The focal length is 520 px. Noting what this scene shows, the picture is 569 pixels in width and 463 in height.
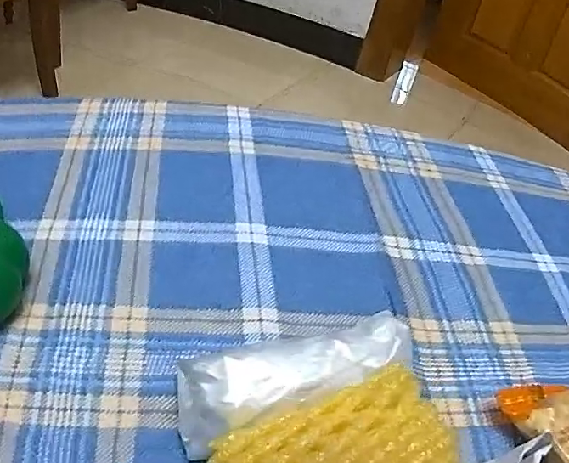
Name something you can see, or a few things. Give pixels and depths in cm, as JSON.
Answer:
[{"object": "shiny plastic bag", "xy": [284, 373], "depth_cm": 13.6}]

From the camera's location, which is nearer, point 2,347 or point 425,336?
point 2,347

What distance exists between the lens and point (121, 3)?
202.4cm

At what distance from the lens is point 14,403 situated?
0.474ft

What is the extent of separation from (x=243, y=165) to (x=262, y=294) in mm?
85

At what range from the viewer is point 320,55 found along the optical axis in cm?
181.1

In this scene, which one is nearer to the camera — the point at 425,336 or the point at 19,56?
the point at 425,336

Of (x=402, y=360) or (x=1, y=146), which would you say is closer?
(x=402, y=360)

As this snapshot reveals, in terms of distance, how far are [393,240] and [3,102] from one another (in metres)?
0.24

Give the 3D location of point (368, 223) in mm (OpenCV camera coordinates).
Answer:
(38, -4, 240)

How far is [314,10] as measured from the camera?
173.1 cm

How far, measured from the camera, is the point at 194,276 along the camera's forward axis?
0.20 metres

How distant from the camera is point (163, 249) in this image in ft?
0.68

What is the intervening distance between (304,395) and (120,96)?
4.668 feet

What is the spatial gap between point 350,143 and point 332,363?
6.88 inches

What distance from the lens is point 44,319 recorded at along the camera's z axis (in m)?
0.17

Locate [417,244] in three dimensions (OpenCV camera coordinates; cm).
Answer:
(6.1, 0.5, 23.7)

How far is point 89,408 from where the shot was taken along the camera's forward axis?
0.15 m
